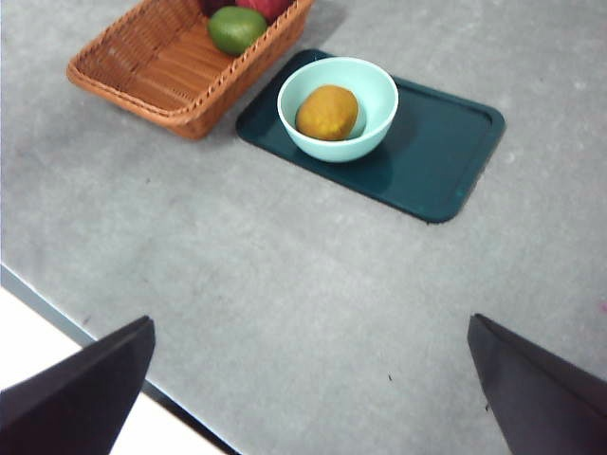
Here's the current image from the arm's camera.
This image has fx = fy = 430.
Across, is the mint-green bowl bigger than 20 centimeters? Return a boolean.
False
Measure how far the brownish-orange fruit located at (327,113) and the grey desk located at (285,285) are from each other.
~17.8 centimeters
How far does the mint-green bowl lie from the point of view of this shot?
~45.3 centimeters
